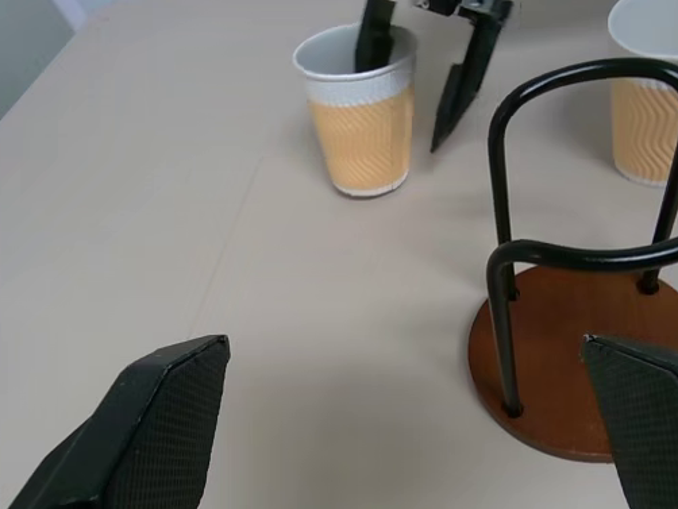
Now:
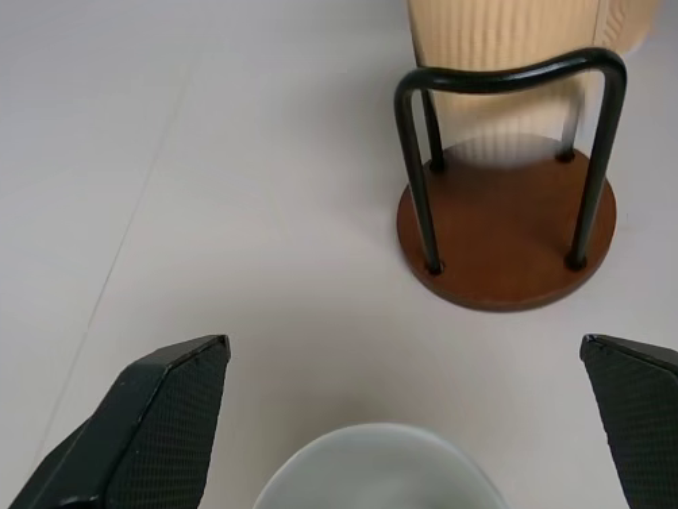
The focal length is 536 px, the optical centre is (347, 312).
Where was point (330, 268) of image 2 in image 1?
[398, 400]
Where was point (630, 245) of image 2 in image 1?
out of view
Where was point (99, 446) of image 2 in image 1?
on the gripper
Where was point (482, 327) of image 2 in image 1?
[567, 476]
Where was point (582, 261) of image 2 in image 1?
hidden
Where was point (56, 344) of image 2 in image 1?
hidden
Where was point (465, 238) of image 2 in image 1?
[543, 375]
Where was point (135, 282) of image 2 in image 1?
hidden
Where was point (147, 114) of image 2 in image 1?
[213, 228]
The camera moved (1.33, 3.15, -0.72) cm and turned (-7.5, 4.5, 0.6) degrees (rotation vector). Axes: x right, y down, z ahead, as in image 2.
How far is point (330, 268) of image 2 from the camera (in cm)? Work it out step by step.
Same point in image 1: (398, 400)
Lens distortion: small
With the camera's turn undone = (398, 400) rotated by (7.5, -4.5, -0.6) degrees = (356, 328)
Parallax in y = 328 - 268 = 60 px
Pixels from centre = 328 - 312 = 16 px
Depth = (focal length · move down - pixels from centre · move ahead) / parallax = (536 · 3.15 - 16 · (-0.72)) / 60 = (1688.4 - (-11.52)) / 60 = 1699.92 / 60 = 28.3 cm
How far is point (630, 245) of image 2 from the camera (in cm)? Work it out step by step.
Same point in image 1: out of view, so can't triangulate
Depth ≈ 24.5 cm
